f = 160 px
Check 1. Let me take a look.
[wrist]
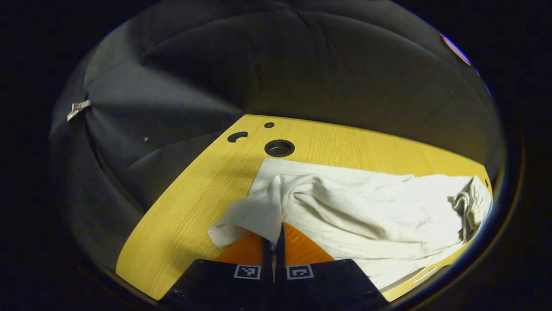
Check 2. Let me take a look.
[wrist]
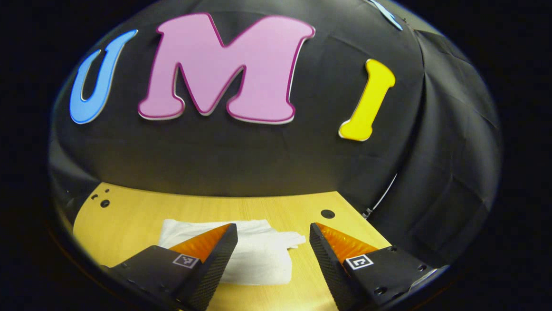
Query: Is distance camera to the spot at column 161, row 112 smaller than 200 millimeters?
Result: No.
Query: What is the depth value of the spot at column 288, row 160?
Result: 421 millimeters.
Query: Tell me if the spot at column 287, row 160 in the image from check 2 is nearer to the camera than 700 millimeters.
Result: Yes.
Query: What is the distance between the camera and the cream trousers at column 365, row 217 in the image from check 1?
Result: 126 millimeters.
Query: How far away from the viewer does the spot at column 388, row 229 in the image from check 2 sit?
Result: 501 millimeters.
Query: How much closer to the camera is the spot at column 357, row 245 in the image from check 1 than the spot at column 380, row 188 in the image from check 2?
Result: 555 millimeters.
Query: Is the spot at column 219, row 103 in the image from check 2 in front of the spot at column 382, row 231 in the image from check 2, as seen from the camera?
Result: Yes.
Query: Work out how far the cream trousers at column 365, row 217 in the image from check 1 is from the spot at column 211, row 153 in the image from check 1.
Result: 249 millimeters.
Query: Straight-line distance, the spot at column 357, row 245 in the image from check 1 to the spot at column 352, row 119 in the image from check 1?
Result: 266 millimeters.
